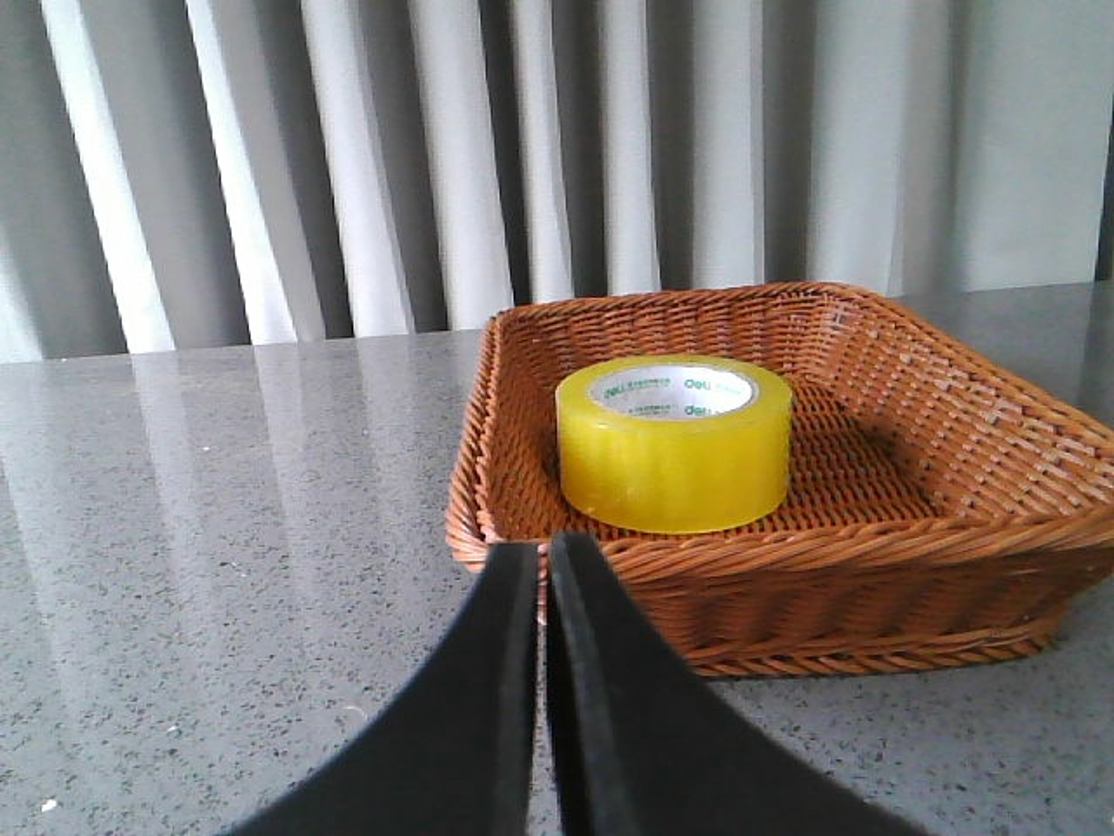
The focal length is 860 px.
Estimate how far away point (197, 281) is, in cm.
76.2
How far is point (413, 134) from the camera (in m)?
0.752
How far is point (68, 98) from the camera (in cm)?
69.1
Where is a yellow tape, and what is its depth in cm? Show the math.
Pixel: (671, 439)
Opposite edges: (559, 444), (787, 444)
Size in pixels = 787 - 559 = 228 px
Physical size: about 10.2 cm
Depth = focal length * physical size / size in pixels = 860 * 10.2 / 228 = 38.5 cm
